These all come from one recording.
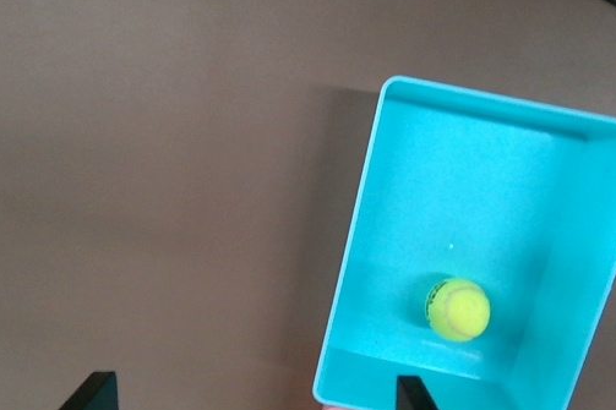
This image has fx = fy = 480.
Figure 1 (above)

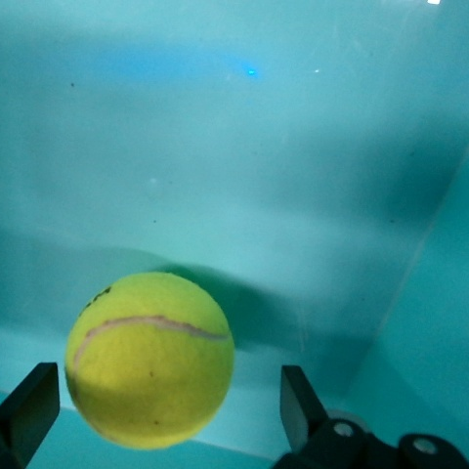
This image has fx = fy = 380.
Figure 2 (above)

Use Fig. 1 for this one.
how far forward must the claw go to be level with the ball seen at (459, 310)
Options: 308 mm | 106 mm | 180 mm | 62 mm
308 mm
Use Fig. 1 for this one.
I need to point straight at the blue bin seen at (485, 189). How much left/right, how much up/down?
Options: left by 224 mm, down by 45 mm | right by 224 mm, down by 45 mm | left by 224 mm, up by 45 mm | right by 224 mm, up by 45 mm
right by 224 mm, up by 45 mm
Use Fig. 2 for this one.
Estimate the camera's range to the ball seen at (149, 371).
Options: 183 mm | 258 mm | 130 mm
130 mm
